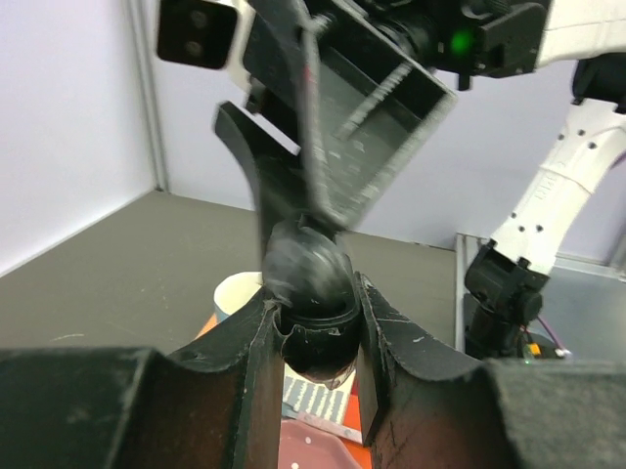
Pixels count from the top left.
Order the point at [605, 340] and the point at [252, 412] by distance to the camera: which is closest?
point at [252, 412]
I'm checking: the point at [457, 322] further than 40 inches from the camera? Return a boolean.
False
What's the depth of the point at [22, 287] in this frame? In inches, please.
23.5
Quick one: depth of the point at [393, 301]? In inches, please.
24.3
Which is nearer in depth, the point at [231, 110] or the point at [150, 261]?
point at [231, 110]
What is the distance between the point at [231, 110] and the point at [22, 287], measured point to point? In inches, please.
23.1
